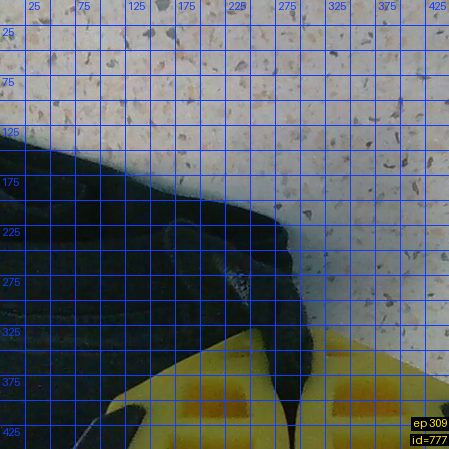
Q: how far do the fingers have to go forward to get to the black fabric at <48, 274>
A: It's 3.2 cm.
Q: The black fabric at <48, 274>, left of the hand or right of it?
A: From what I can see, left.
